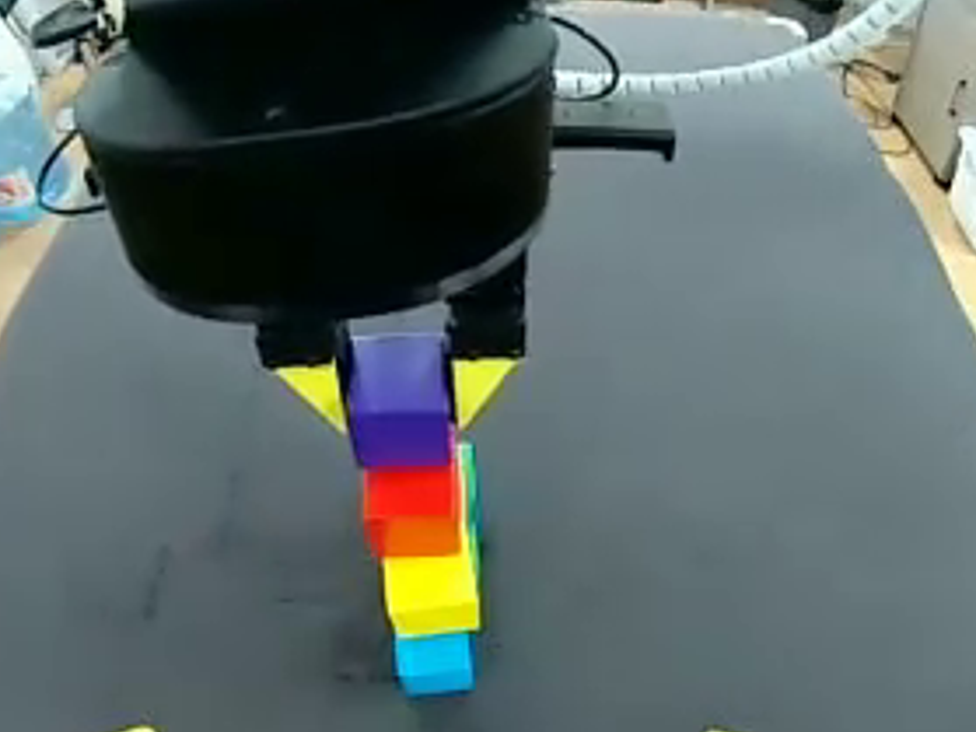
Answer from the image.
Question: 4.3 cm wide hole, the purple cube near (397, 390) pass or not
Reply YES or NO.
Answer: YES.

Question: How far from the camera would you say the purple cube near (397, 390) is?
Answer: 22.1 cm.

